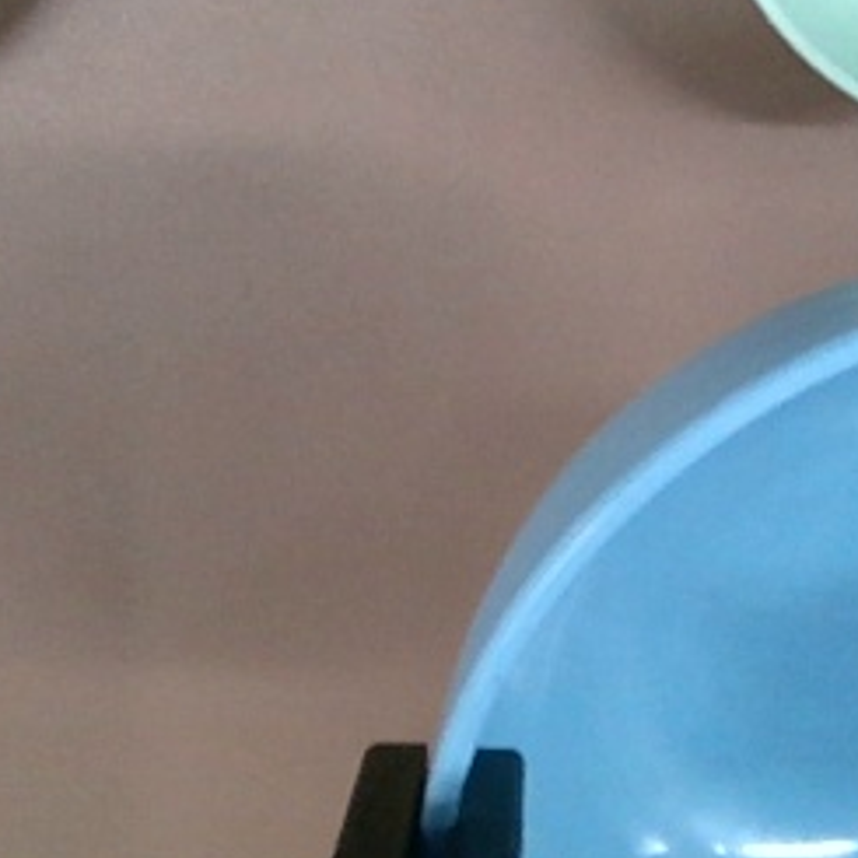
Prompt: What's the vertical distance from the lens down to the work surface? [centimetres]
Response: Roughly 33.4 cm

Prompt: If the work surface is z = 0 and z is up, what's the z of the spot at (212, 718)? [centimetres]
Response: Roughly 0.0 cm

